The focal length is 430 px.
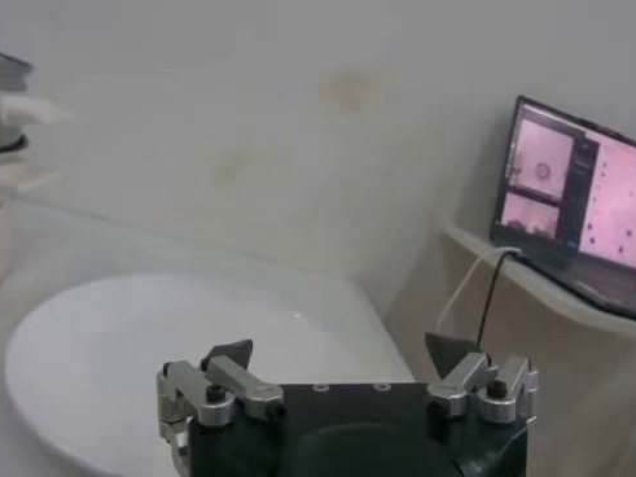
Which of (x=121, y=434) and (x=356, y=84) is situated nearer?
(x=121, y=434)

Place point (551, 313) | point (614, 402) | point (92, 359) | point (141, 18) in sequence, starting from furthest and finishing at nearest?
point (614, 402), point (551, 313), point (141, 18), point (92, 359)

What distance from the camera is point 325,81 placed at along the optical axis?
0.71 m

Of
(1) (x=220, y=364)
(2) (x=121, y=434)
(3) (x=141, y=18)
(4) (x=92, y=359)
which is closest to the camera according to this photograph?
(1) (x=220, y=364)

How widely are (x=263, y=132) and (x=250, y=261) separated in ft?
0.71

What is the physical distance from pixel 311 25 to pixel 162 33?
229 mm

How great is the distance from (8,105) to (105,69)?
354 millimetres

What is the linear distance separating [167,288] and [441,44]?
587mm

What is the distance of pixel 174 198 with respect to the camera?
71.5cm

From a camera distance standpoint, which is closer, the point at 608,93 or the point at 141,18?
the point at 141,18

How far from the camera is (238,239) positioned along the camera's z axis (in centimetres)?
75.0

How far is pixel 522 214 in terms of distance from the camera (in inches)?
28.64

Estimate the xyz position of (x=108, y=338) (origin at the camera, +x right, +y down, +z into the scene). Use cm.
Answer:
(-20.1, 9.6, 40.6)

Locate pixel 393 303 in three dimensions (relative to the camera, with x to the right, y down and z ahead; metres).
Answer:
(0.148, 0.129, 0.839)

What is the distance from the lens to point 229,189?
0.73m

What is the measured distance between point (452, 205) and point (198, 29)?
529mm

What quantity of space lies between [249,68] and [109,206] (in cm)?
32.0

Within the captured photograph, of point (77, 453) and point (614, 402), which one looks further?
point (614, 402)

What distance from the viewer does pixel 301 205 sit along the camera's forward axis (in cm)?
75.5

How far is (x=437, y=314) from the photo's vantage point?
865mm

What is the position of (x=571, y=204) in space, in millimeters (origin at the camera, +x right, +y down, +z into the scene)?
(452, -61, 752)

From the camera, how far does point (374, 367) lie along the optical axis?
522 mm

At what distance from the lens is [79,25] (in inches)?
24.79
